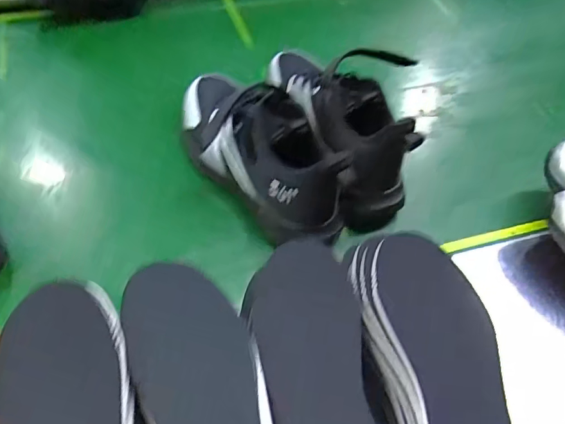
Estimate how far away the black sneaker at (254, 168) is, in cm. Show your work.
Edges: (191, 82), (339, 234)
Physical span across the line of sight ≈ 21.3 cm
Span in the image = √((339 - 191)² + (234 - 82)²) = 212 px
Focal length ≈ 440 px
Depth = focal length × physical span / span in the image = 440 × 21.3 / 212 = 44.2 cm
